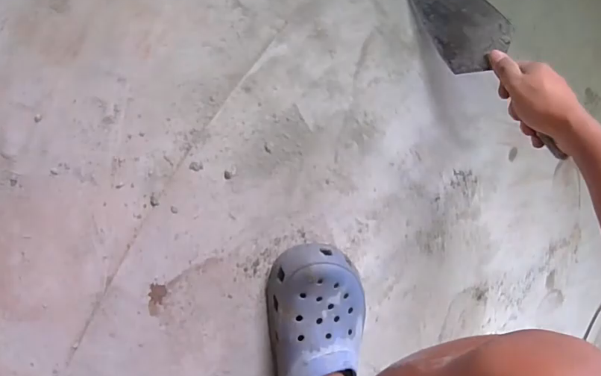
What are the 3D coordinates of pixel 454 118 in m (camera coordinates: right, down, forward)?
(0.214, -0.105, 0.626)

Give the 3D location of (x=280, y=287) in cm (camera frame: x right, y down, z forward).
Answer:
(-2.3, 11.3, 51.7)

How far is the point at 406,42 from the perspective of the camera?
0.575 metres

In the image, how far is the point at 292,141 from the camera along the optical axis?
0.535m

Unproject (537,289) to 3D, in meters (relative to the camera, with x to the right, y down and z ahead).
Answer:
(0.444, 0.176, 0.765)

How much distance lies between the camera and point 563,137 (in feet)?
1.305

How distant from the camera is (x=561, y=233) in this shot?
0.766 m

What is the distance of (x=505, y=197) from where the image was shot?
2.269 feet

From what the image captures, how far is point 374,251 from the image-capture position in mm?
601

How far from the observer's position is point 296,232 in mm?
552

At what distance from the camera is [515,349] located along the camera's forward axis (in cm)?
20.2

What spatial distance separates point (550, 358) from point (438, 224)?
1.531ft

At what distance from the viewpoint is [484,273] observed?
0.693m
